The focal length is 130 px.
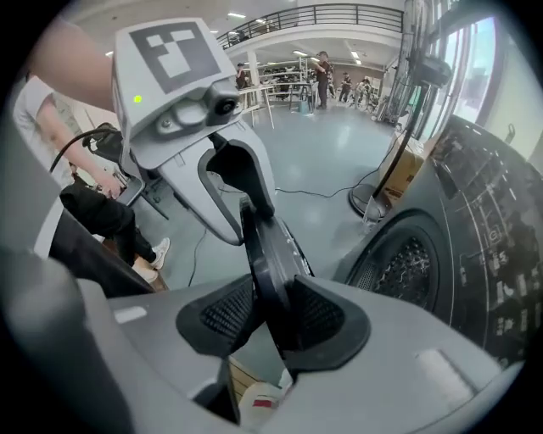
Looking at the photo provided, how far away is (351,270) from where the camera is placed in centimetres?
46.4

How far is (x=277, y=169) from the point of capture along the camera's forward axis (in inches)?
52.80

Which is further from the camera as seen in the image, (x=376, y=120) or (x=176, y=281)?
(x=376, y=120)

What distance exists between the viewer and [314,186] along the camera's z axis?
113.3 centimetres

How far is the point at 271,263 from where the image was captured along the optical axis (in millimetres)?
112

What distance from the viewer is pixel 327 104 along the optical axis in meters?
2.955

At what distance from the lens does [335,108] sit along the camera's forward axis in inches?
118.58

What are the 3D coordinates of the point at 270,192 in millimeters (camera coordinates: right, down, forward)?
(-4, -24, 144)

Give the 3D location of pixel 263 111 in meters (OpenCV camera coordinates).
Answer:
(-0.283, -2.888, 3.033)

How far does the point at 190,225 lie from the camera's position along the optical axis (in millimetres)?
982

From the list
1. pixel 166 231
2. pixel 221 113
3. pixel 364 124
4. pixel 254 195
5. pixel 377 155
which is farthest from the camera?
pixel 364 124

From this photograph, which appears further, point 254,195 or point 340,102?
point 340,102

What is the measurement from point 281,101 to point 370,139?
325.6cm

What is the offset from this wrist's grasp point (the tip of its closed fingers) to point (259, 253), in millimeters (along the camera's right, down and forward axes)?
(-6, -16, 10)

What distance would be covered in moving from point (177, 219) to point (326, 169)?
1569 millimetres

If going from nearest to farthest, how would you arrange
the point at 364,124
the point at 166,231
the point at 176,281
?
the point at 176,281, the point at 166,231, the point at 364,124

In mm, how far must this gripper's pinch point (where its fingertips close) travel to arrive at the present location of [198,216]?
75

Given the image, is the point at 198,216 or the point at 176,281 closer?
the point at 198,216

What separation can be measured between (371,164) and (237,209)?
1.613 m

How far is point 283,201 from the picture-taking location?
1059 mm

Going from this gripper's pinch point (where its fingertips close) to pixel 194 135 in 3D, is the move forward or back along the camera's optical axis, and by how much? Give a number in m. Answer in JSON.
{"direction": "back", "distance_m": 0.026}

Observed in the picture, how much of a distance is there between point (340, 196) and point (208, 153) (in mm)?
1141

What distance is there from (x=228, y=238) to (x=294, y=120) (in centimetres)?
300.4

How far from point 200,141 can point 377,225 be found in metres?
0.586

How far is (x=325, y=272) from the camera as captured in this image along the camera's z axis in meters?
0.707

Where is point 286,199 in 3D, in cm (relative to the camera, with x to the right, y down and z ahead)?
(10.8, -12.1, 106.7)

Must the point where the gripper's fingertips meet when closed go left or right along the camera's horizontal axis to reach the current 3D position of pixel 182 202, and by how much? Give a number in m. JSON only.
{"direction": "left", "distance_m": 0.065}
